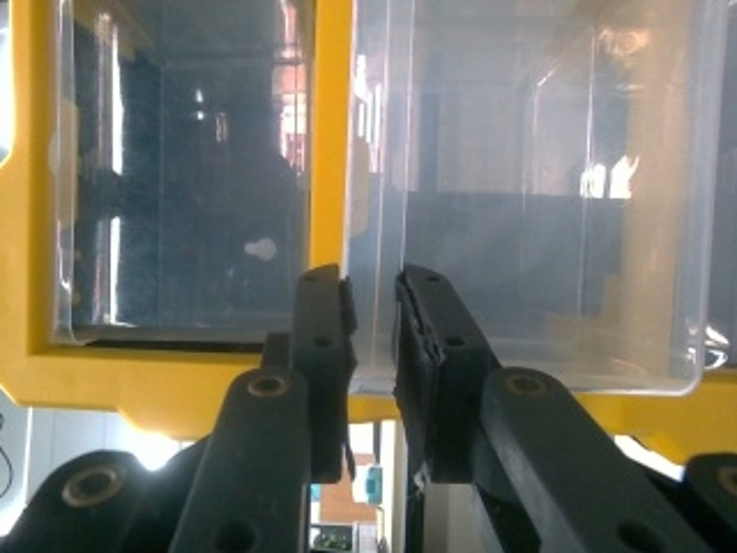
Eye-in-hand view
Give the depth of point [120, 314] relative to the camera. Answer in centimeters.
approx. 17 cm
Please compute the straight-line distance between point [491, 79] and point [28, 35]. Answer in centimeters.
approx. 14 cm
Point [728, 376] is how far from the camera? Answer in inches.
approx. 5 in
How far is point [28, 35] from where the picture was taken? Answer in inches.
approx. 5 in
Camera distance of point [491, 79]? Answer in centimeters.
approx. 15 cm
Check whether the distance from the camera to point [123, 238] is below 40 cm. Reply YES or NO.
YES
